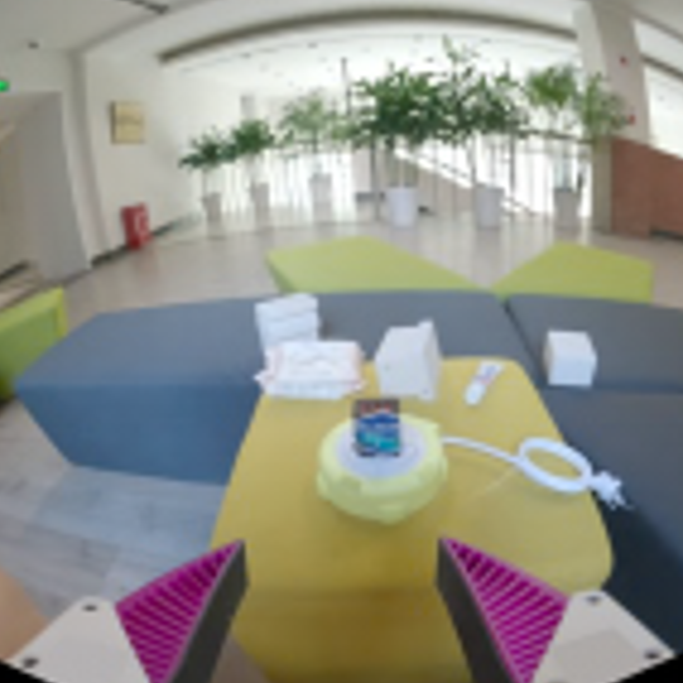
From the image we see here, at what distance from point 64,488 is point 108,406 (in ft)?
1.331

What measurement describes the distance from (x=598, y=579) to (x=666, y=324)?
83.5cm

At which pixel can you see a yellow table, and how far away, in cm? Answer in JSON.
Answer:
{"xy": [300, 569], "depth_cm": 34.2}

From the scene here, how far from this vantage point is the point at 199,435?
0.880 metres

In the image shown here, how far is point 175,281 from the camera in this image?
3.317 meters

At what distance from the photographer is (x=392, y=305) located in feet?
3.352

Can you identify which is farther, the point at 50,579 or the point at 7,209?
the point at 7,209

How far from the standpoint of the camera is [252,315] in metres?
1.076

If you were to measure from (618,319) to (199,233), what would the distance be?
5490mm

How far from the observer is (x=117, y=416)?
89.0 centimetres

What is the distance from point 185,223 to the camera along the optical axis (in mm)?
6390

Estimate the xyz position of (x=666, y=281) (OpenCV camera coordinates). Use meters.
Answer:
(2.529, -0.548, 2.514)

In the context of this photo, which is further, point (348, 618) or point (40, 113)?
point (40, 113)

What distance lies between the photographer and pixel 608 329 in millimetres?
823

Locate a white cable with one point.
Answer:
(565,473)

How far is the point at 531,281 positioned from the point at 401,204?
125.90 inches

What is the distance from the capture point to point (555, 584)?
298mm

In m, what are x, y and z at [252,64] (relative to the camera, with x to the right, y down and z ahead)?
(-1.495, -4.891, 6.040)

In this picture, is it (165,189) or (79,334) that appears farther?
(165,189)
